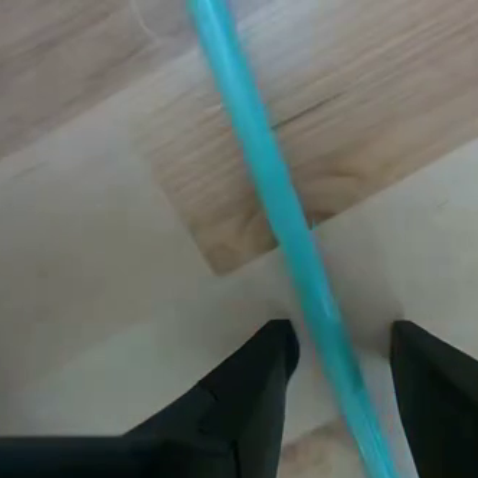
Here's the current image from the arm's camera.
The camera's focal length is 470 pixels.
Distance, please: fingertips to the teal pencil located at (297,259). I need it in cm. Return JSON.
Answer: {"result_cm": 2.6}
